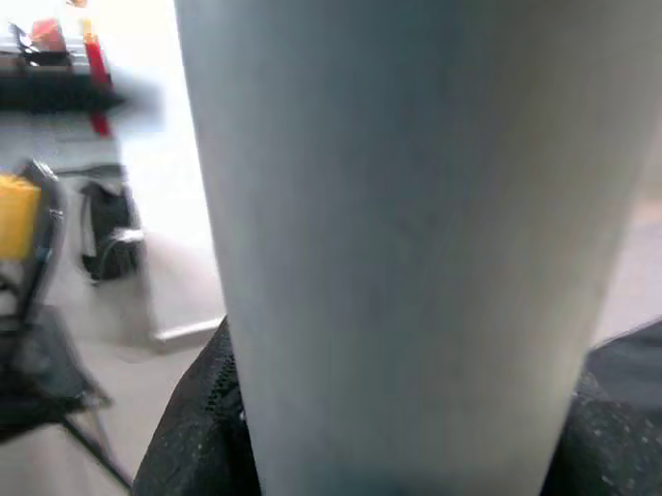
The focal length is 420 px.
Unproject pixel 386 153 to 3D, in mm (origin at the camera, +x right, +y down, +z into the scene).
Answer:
(5, -9, 42)

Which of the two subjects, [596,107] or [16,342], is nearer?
[596,107]

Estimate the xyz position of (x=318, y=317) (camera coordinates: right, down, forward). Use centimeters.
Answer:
(-0.2, 1.0, 5.2)

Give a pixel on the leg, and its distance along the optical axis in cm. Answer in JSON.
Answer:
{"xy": [403, 238], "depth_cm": 4.6}

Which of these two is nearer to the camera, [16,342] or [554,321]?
[554,321]

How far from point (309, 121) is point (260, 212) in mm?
13

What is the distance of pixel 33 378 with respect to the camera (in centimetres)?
83.4

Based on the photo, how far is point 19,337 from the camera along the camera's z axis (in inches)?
30.33

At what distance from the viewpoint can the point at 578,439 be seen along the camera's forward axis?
2.43 inches

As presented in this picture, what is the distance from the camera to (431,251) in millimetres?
46

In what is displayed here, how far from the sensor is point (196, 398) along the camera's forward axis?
0.064 metres

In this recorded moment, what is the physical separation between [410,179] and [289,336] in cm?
2.6

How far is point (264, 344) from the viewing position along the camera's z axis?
5.8 cm

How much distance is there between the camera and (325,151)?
4.4cm

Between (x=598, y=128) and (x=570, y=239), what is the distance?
12 mm

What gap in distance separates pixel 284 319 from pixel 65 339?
3.364 feet

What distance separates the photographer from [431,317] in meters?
0.049
